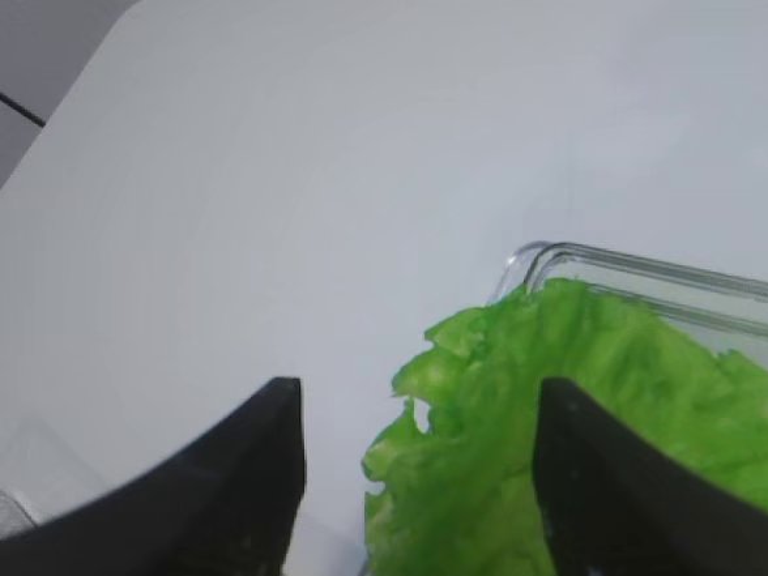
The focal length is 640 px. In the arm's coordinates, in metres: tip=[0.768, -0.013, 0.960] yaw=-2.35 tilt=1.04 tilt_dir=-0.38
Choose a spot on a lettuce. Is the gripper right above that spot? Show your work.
Lettuce: pixel (453, 532)
Spot straight below the gripper: (611, 529)
Gap right in the image ≈ -0.016 m
Gap up in the image ≈ -0.011 m
Image right, in the arm's axes = (cos(yaw), sin(yaw)) = (cos(-2.35), sin(-2.35)) = (-0.703, -0.711)
Image up, in the arm's axes = (-sin(yaw), cos(yaw)) = (0.711, -0.703)
Move = gap right × image right + gap up × image up = -0.016 × (-0.703, -0.711) + (-0.011) × (0.711, -0.703) = (0.003, 0.019) m
Target = tip + move = (0.768, -0.013) + (0.003, 0.019) = (0.771, 0.006) m
Distance to move = √(0.003² + 0.019²) = 0.019 m
Lined up (within 0.02 m)? 0.019 < 0.02, so yes
